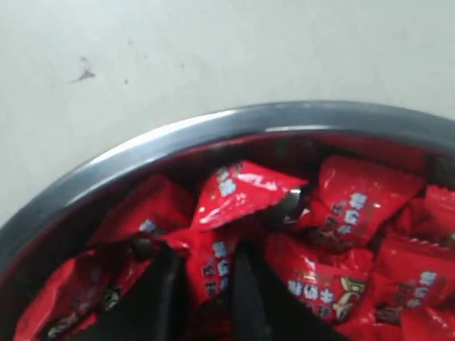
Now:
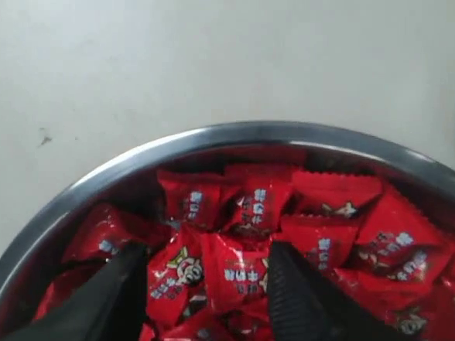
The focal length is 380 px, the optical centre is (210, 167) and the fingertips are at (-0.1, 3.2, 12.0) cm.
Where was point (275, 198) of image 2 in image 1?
[376, 208]
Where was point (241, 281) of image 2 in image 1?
[310, 299]
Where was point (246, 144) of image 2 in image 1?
[363, 137]
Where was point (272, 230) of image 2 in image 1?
[358, 245]
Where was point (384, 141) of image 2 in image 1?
out of view
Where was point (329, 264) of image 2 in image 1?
[424, 301]
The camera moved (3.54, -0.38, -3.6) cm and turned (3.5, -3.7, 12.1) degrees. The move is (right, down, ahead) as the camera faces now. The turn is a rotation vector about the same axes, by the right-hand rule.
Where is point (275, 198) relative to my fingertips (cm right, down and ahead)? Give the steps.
In image 1: (376, 208)
Lens distortion: small
With the camera's turn undone = (376, 208) rotated by (-3.5, 3.7, -12.1) degrees = (415, 193)
Shift in x = 415 − 275 = 140 px
Pixels from centre = 415 − 210 = 205 px
Depth = (focal length × move right − pixels from centre × move ahead) / shift = (380 × 3.54 − 205 × (-3.6)) / 140 = (1345.2 − (-738)) / 140 = 2083.2 / 140 = 14.9 cm
Right of the camera = (x − centre x) × depth / focal length = (275 − 210) × 14.9 / 380 = 2.5 cm
Down from the camera = (y − centre y) × depth / focal length = (198 − 167) × 14.9 / 380 = 1.2 cm
Offset = (right, down, depth) − fingertips = (2.5, 1.2, 14.9) − (-0.1, 3.2, 12.0) = (2.6, -2.0, 2.9) cm
Would the fingertips close on that exact spot? no
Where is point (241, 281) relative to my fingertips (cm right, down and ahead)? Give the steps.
In image 1: (310, 299)
Lens distortion: small
With the camera's turn undone = (310, 299) rotated by (-3.5, 3.7, -12.1) degrees = (368, 301)
Shift in x = 368 − 241 = 127 px
Pixels from centre = 368 − 210 = 158 px
Depth = (focal length × move right − pixels from centre × move ahead) / shift = (380 × 3.54 − 158 × (-3.6)) / 127 = (1345.2 − (-568.8)) / 127 = 1914 / 127 = 15.1 cm
Right of the camera = (x − centre x) × depth / focal length = (241 − 210) × 15.1 / 380 = 1.2 cm
Down from the camera = (y − centre y) × depth / focal length = (281 − 167) × 15.1 / 380 = 4.5 cm
Offset = (right, down, depth) − fingertips = (1.2, 4.5, 15.1) − (-0.1, 3.2, 12.0) = (1.3, 1.3, 3.1) cm
Would the fingertips close on that exact spot? no
